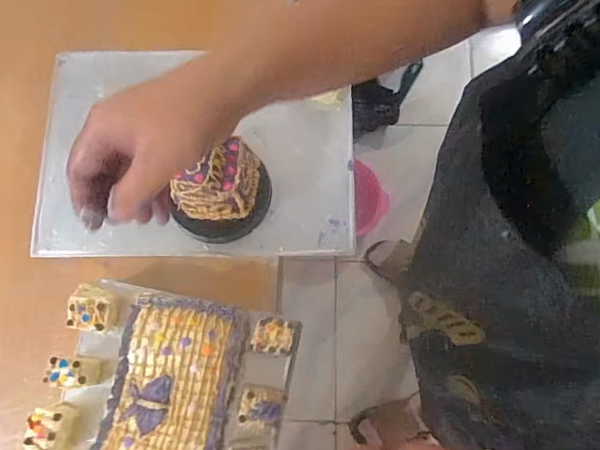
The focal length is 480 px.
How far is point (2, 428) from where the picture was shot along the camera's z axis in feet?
1.593

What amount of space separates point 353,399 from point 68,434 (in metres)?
0.877

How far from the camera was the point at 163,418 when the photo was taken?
0.407m

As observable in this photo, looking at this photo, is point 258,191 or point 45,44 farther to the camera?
point 45,44

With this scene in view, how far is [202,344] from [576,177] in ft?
1.035

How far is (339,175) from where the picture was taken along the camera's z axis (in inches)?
21.92

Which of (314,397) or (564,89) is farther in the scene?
(314,397)

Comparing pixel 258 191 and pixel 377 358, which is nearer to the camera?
pixel 258 191

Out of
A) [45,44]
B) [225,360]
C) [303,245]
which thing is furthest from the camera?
[45,44]

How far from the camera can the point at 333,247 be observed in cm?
53.2

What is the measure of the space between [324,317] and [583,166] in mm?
1039

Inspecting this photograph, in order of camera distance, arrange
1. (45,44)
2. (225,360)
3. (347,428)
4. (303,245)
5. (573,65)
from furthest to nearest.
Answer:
(347,428), (45,44), (303,245), (225,360), (573,65)

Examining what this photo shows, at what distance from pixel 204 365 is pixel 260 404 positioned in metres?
0.059

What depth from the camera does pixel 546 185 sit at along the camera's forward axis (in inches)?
9.39

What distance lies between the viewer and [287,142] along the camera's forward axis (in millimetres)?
557

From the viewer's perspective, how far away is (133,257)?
0.523 metres

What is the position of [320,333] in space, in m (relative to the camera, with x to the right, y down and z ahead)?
(0.051, 0.273, 1.220)

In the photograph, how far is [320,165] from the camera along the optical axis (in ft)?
1.832

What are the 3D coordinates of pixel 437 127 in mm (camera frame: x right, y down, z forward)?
(377, -269, 1333)

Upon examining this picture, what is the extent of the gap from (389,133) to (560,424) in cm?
115.3

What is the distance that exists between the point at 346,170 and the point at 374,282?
730 mm

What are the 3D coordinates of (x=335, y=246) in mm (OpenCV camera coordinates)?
(39, 24, 533)

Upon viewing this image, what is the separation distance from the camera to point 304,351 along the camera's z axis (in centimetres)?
120.0
